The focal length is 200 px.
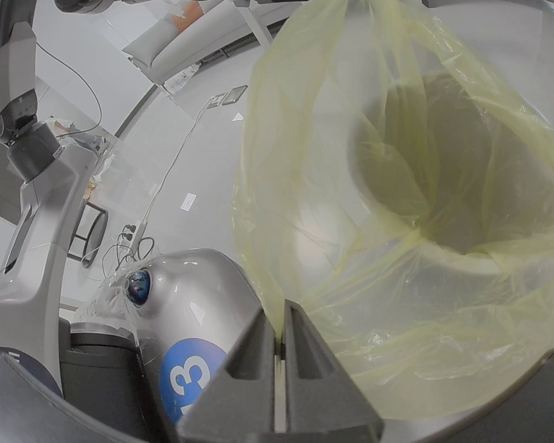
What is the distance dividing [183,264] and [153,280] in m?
0.042

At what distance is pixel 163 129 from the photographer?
132.2 cm

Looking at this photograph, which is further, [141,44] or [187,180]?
[141,44]

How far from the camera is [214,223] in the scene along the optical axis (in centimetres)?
60.0

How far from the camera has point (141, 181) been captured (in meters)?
1.074

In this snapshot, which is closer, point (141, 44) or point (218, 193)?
point (218, 193)

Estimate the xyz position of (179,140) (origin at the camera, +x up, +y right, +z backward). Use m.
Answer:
(0.463, -0.573, -1.031)

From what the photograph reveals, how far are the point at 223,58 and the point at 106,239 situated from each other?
1.787m

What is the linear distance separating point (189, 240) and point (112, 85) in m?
3.687

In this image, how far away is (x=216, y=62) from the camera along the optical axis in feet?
4.886

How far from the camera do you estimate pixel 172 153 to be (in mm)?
1004

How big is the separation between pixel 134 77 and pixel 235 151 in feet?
11.774

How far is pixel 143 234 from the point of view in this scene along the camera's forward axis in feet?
2.619

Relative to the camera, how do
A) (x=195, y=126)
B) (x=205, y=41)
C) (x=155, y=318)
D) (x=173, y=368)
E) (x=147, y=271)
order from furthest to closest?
(x=205, y=41)
(x=195, y=126)
(x=147, y=271)
(x=155, y=318)
(x=173, y=368)

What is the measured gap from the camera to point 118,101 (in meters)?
2.450

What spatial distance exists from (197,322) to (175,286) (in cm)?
5.2

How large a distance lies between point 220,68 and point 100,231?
1.543m

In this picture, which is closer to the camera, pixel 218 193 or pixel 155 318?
pixel 155 318

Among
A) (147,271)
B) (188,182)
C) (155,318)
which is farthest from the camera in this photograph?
(188,182)

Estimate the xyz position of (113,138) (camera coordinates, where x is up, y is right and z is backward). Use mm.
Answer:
(1316, -2752, -2579)

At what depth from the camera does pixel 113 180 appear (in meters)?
1.546

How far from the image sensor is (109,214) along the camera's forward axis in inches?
47.26

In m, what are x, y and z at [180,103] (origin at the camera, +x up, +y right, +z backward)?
(0.987, -0.828, -1.418)
